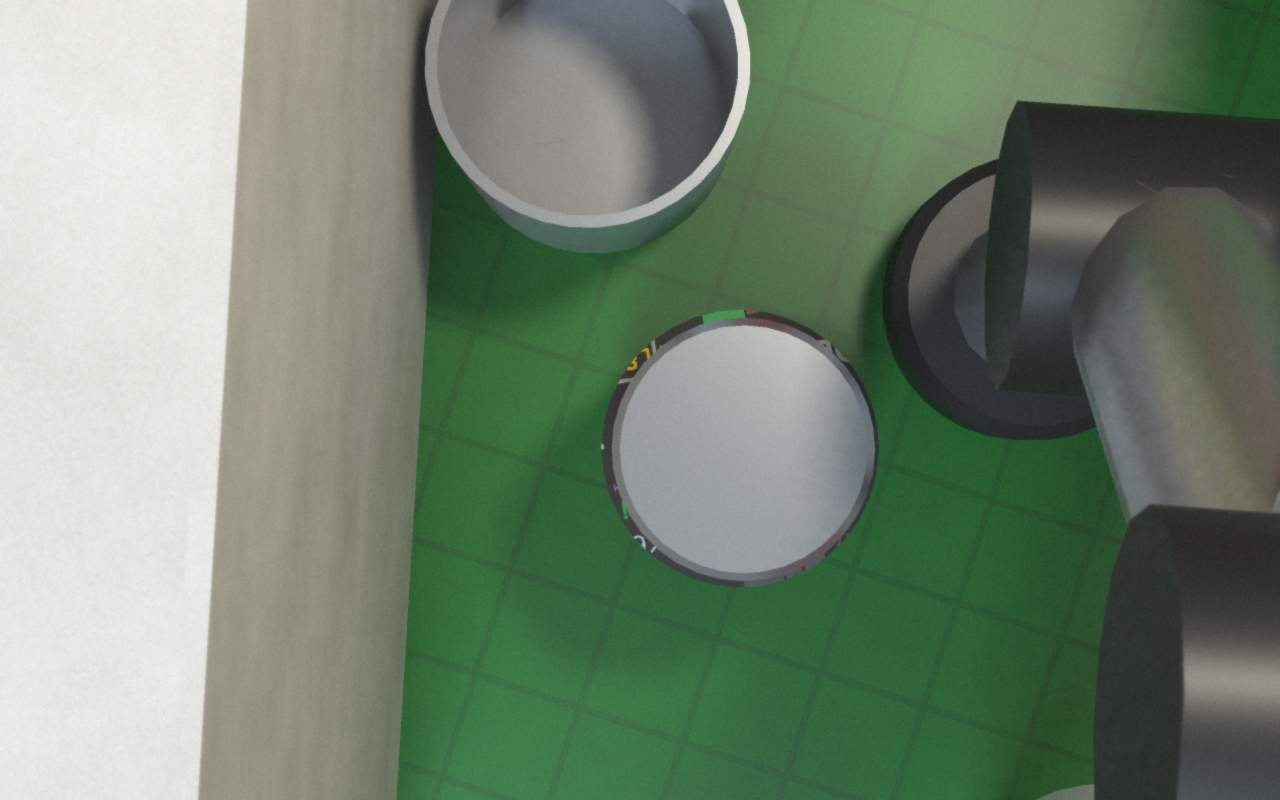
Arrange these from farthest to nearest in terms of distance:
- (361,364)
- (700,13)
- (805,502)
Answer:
(700,13) → (805,502) → (361,364)

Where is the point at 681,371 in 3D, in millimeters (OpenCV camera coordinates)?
(10, -7, 587)

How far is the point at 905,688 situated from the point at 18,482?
0.376 meters

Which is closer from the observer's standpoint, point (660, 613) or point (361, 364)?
point (361, 364)

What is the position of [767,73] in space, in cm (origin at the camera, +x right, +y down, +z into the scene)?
(3.7, -9.4, 69.4)

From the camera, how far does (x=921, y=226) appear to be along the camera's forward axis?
2.166 feet

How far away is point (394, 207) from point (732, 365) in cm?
9.2

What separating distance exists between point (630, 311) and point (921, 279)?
0.087 metres

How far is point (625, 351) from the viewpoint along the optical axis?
69.3 cm

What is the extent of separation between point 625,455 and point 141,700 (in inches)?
9.29

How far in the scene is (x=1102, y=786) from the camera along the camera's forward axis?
14.29 inches

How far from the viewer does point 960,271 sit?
2.130 feet

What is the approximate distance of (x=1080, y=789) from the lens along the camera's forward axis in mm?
686

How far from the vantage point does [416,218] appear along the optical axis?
0.649 metres

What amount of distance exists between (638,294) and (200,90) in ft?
1.098

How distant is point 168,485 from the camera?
365 millimetres

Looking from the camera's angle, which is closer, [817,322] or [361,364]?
[361,364]

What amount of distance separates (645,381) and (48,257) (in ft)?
0.789

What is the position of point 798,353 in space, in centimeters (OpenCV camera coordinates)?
(3.9, -1.1, 58.7)

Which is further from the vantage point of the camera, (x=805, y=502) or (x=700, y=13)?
(x=700, y=13)

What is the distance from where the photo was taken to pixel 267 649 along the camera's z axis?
1.399ft

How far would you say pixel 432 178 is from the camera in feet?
2.259

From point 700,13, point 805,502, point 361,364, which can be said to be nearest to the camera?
point 361,364
